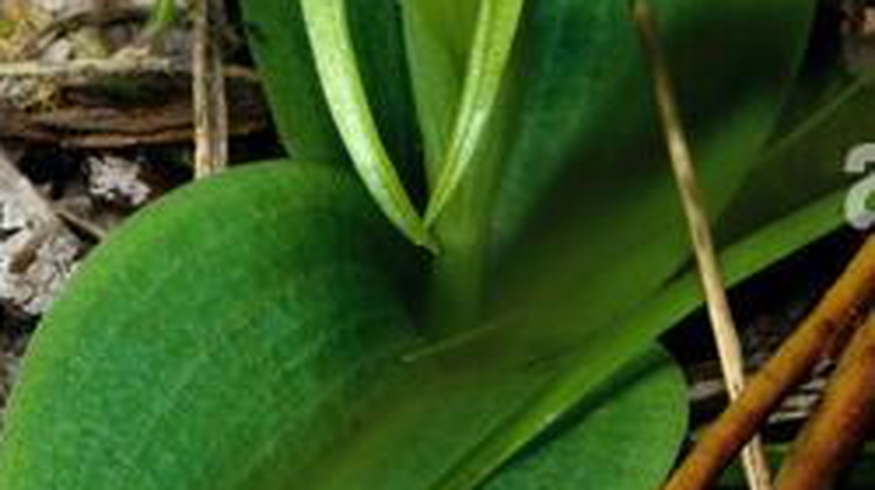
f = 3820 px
- distance camera the green leaf @ (316, 379)
Tell me briefly.
- The green leaf @ (316, 379) sits about 27.6 cm away.
- Give the 3D distance separating the green leaf @ (316, 379) and the thin stick @ (701, 250). Tell me briefly.
- About 3.0 cm.
